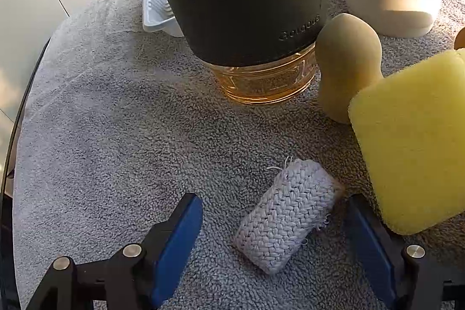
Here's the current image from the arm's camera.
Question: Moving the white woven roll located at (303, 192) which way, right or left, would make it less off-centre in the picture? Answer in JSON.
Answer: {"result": "left"}

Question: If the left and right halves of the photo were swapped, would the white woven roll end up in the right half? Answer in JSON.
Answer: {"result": "no"}

